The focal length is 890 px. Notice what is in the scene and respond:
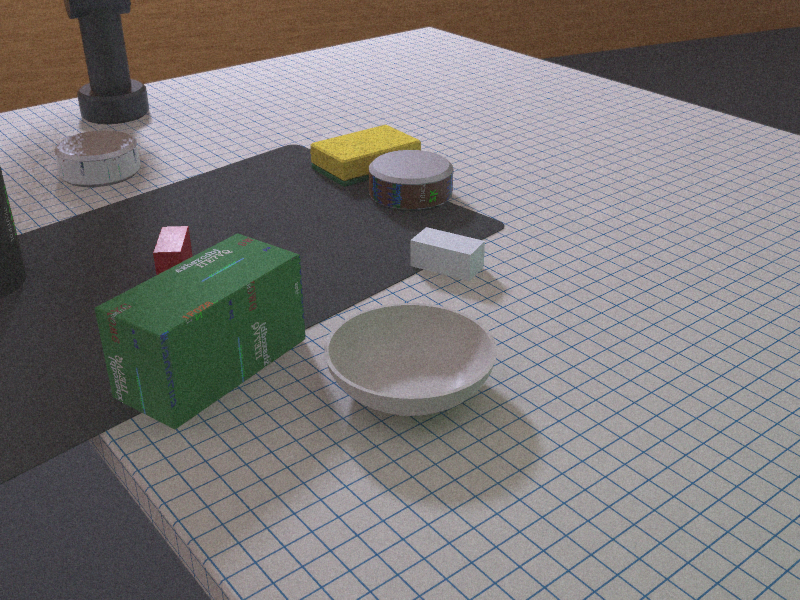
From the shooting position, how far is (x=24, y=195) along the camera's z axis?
920 millimetres

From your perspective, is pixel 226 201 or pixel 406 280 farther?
pixel 226 201

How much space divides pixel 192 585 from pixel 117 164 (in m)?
0.821

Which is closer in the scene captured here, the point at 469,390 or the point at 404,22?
the point at 469,390

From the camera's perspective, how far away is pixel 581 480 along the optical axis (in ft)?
1.794

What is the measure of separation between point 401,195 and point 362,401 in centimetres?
33.5

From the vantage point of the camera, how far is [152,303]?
23.00 inches

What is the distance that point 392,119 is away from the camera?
1.119 metres

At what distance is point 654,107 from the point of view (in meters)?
1.157

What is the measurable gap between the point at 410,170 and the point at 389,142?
96mm

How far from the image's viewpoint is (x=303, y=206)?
89.2cm

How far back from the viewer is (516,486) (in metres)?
0.542

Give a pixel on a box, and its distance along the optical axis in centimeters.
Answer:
[202, 328], 58.0 centimeters

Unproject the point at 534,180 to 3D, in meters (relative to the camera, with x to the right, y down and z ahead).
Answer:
(0.143, -0.127, 0.950)

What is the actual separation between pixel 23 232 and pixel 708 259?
634 millimetres

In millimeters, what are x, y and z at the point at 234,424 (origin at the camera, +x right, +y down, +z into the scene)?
(-110, 83, 595)

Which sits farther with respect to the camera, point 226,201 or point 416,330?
point 226,201

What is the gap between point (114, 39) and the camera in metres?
1.076

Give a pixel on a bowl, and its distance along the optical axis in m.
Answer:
[410,357], 0.655 m
